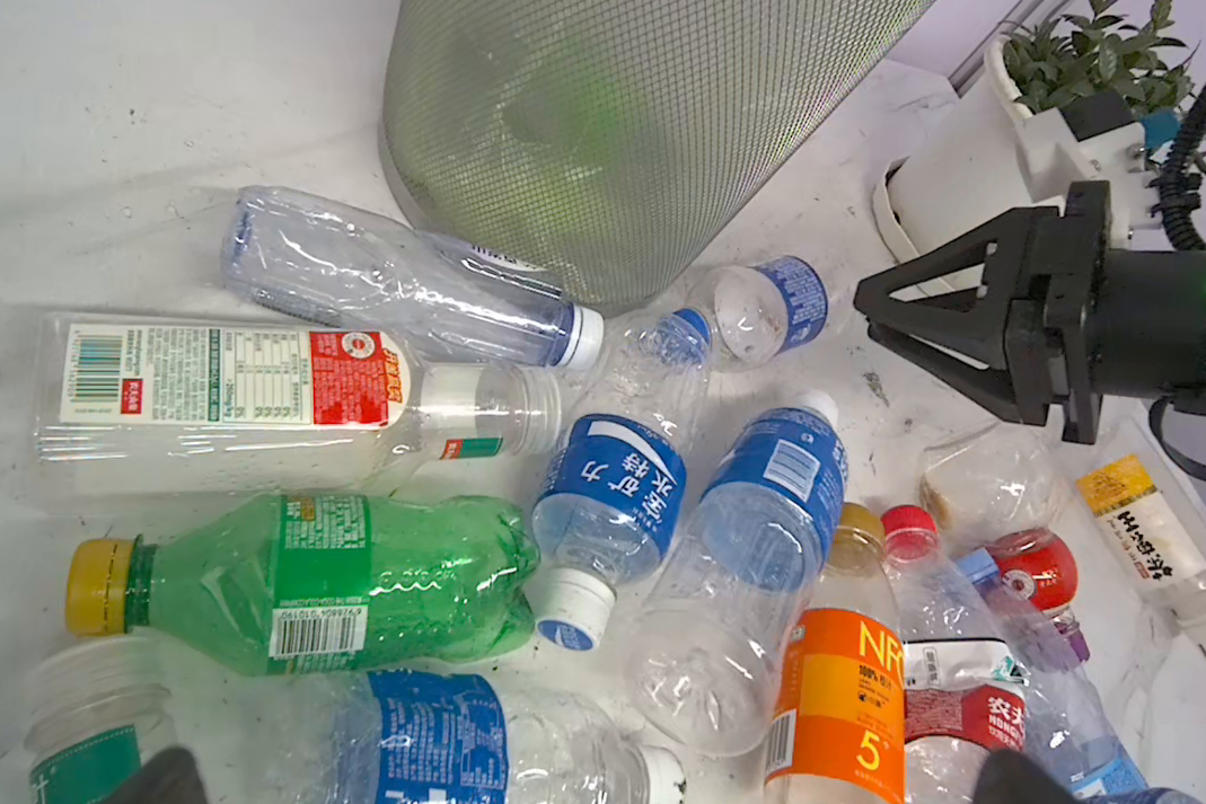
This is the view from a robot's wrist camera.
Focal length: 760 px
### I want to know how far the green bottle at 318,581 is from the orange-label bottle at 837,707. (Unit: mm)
209 millimetres.

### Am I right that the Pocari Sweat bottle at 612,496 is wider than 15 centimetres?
No.

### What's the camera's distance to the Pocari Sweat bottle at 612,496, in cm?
33.1 centimetres.

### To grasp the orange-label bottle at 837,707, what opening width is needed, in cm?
5.1 centimetres.

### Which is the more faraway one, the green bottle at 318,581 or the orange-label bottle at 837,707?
The orange-label bottle.

